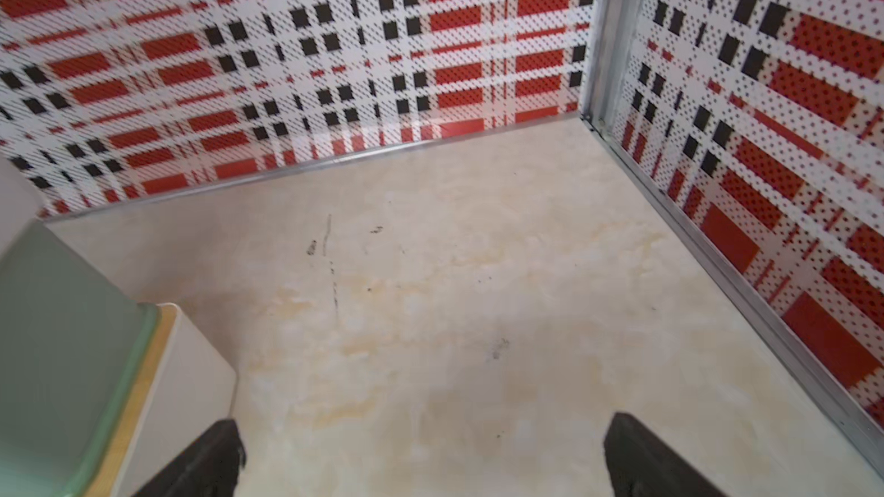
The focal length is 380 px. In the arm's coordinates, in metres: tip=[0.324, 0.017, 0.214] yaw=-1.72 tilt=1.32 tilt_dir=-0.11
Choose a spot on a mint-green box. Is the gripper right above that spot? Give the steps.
Mint-green box: pixel (5, 354)
Where the gripper would land: below the image
Gap right in the image ≈ -0.196 m
Gap up in the image ≈ 0.054 m
Image right, in the arm's axes = (cos(yaw), sin(yaw)) = (cos(-1.72), sin(-1.72)) = (-0.149, -0.989)
Image up, in the arm's axes = (-sin(yaw), cos(yaw)) = (0.989, -0.149)
Move = gap right × image right + gap up × image up = -0.196 × (-0.149, -0.989) + 0.054 × (0.989, -0.149) = (0.083, 0.186) m
New position = tip + move = (0.324, 0.017) + (0.083, 0.186) = (0.407, 0.203) m
Distance to move = √(0.083² + 0.186²) = 0.204 m
Lined up (within 0.02 m)? 0.204 ≥ 0.02, so no
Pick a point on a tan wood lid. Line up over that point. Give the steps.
Tan wood lid: pixel (137, 394)
Where the gripper would land: below the image
Gap right in the image ≈ -0.187 m
Gap up in the image ≈ 0.072 m
Image right, in the arm's axes = (cos(yaw), sin(yaw)) = (cos(-1.72), sin(-1.72)) = (-0.149, -0.989)
Image up, in the arm's axes = (-sin(yaw), cos(yaw)) = (0.989, -0.149)
Move = gap right × image right + gap up × image up = -0.187 × (-0.149, -0.989) + 0.072 × (0.989, -0.149) = (0.099, 0.174) m
New position = tip + move = (0.324, 0.017) + (0.099, 0.174) = (0.423, 0.191) m
Distance to move = √(0.099² + 0.174²) = 0.200 m
Lined up before moving (within 0.02 m)? 0.200 ≥ 0.02, so no
